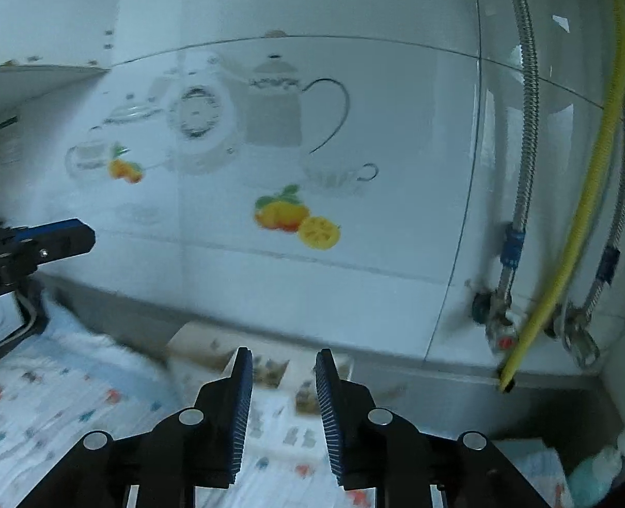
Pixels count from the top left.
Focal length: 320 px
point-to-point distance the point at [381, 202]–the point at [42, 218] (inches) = 23
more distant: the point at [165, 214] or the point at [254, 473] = point at [165, 214]
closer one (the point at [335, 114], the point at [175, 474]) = point at [175, 474]
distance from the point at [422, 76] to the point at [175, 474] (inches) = 14
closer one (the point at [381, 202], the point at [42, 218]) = point at [381, 202]
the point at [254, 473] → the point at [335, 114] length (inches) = 16
